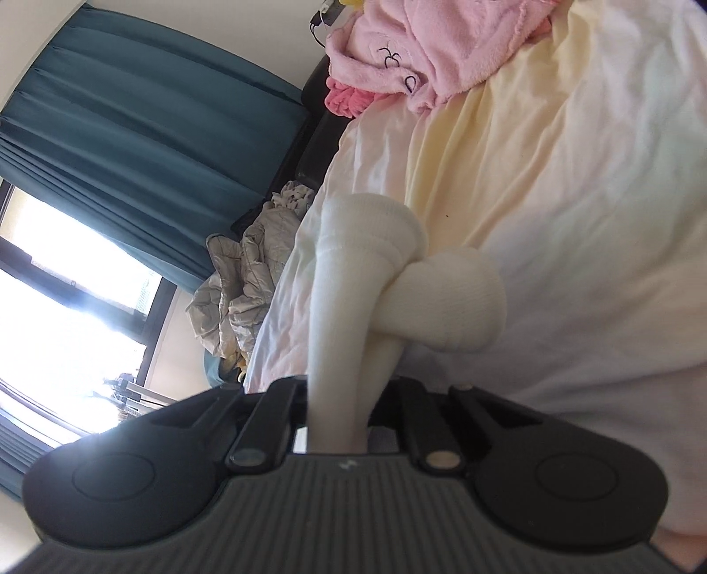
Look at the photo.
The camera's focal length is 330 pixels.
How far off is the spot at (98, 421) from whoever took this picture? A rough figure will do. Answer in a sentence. The z-distance from the camera to the spot at (98, 421) is 1.49 meters.
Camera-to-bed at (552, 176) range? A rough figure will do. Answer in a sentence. In this image, the depth of the bed at (552, 176) is roughly 0.19 meters.
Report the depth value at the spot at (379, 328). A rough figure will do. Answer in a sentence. From the viewpoint of this photo, the spot at (379, 328) is 0.09 meters away.
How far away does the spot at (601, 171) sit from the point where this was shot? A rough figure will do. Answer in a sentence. In this image, the depth of the spot at (601, 171) is roughly 0.15 meters.
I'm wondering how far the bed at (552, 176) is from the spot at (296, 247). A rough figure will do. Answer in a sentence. The direct distance between the spot at (296, 247) and the bed at (552, 176) works out to 0.46 meters.
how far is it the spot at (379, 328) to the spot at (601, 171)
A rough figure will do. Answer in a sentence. The spot at (379, 328) and the spot at (601, 171) are 0.18 meters apart.
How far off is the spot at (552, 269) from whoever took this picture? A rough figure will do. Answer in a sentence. The distance from the camera to the spot at (552, 269) is 0.17 meters.
